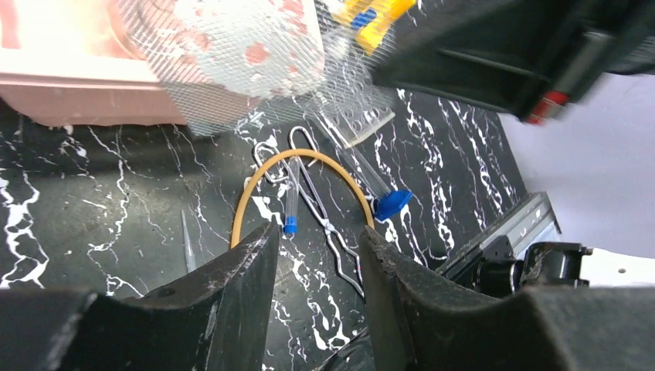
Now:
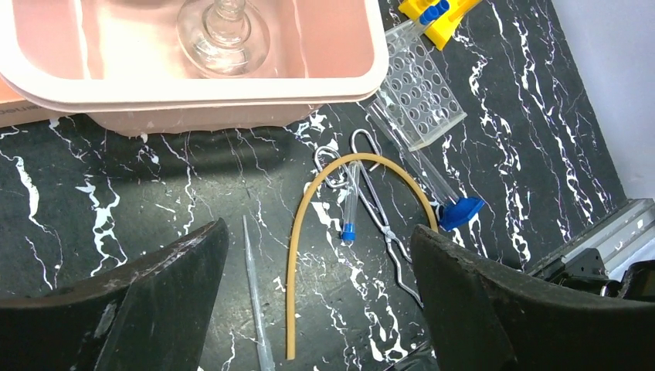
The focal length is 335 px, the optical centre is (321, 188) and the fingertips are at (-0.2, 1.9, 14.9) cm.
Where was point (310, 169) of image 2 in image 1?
[250, 164]
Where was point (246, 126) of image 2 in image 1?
[184, 121]
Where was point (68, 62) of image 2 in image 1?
out of view
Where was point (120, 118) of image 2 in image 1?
[43, 101]
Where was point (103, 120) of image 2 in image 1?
[20, 104]
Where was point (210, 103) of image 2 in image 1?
[148, 85]
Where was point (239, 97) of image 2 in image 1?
[177, 80]
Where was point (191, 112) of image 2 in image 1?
[127, 97]
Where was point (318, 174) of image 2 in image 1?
[258, 169]
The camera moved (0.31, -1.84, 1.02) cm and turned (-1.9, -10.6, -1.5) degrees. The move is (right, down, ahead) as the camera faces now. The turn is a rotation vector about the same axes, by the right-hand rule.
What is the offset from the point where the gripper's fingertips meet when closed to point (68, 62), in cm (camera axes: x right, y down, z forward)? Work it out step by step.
In image 1: out of view, so can't triangulate
Depth ≈ 21.8 cm
Right of the camera ≈ -16.7 cm
Down from the camera ≈ -8.3 cm
Offset = (right, down, depth) − fingertips = (-16.7, -8.3, 21.8) − (-0.2, 1.9, 14.9) = (-16.5, -10.2, 6.9) cm
Between the fingers? no
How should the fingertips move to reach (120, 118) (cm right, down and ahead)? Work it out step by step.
In image 1: (43, 101)
Lens distortion: small
Without the rotation = (43, 101) rotated by (1.9, 10.6, 1.5) degrees = (135, 94)
Shift in y = 94 − 118 = -24 px
Pixels from centre = 94 − 188 = -94 px
Depth = (focal length × move down − pixels from centre × move ahead) / shift = (335 × (-1.84) − (-94) × 1.02) / (-24) = (-616.4 − (-95.88)) / (-24) = -520.52 / (-24) = 21.7 cm
Right of the camera ≈ -13.2 cm
Down from the camera ≈ -4.6 cm
Offset = (right, down, depth) − fingertips = (-13.2, -4.6, 21.7) − (-0.2, 1.9, 14.9) = (-13.0, -6.5, 6.8) cm
Between the fingers? no
